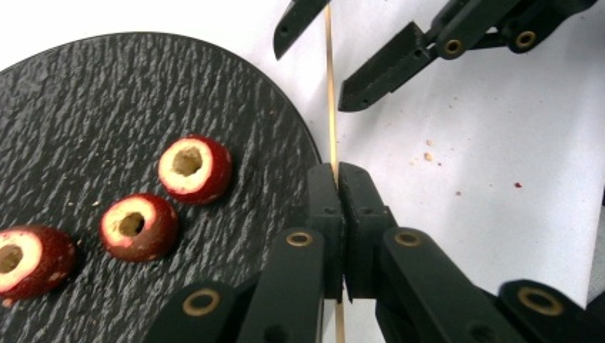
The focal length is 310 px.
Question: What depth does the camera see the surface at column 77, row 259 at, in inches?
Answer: About 5.5 in from the camera.

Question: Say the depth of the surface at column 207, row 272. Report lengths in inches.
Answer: Roughly 5.3 in from the viewpoint.

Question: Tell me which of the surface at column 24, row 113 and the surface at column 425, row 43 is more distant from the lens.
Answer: Looks like the surface at column 24, row 113.

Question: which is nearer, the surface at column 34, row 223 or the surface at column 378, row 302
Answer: Going with the surface at column 378, row 302.

